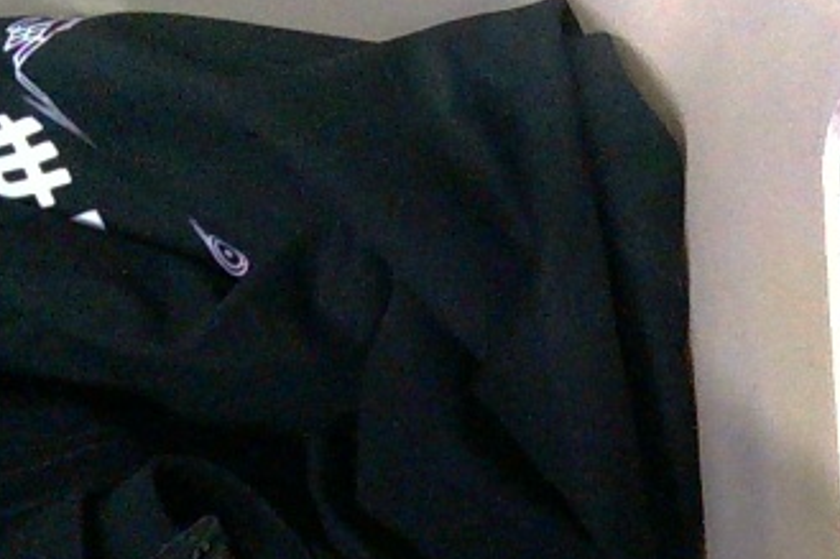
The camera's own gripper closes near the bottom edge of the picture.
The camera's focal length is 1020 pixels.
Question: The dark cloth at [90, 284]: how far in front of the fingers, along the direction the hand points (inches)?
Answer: About 6.2 in, forward only.

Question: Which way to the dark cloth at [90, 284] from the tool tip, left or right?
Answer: Left, I think.

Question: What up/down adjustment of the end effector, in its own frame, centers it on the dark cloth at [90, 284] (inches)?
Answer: Move the gripper 2.3 in down.

